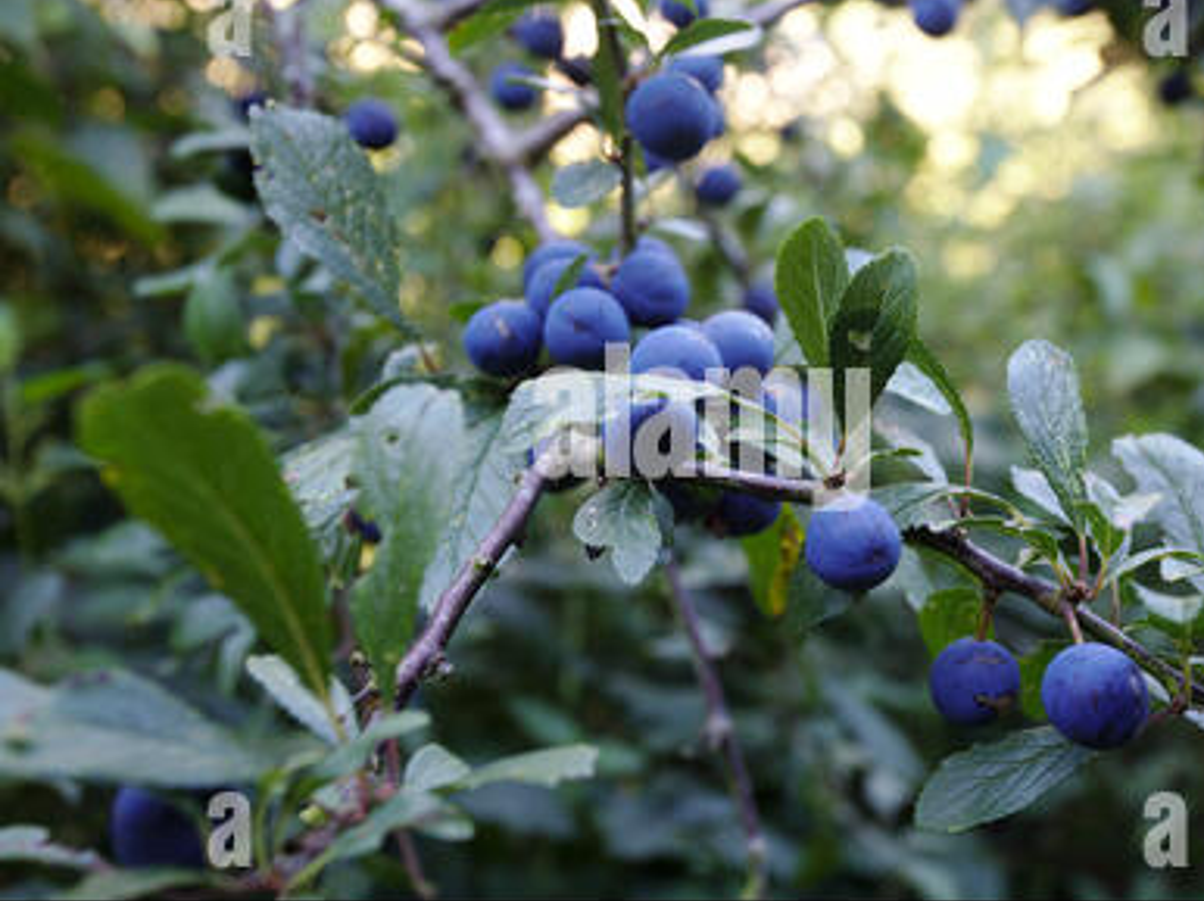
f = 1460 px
Please estimate how far the ripe dark blue fruit at (x=1096, y=696) lies from the green leaf at (x=216, y=503). In cm, please. Format: JSON

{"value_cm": 10}

I'm curious how wide the ripe dark blue fruit at (x=1096, y=696) is. In cm, please. Format: JSON

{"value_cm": 1}

Find the distance between the green leaf at (x=216, y=503) and the camera. In cm, please. Format: JSON

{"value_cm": 14}

How long would the cluster of blue berries at (x=1068, y=690) be if I held it up to a ruler in cm? Format: JSON

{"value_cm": 3}

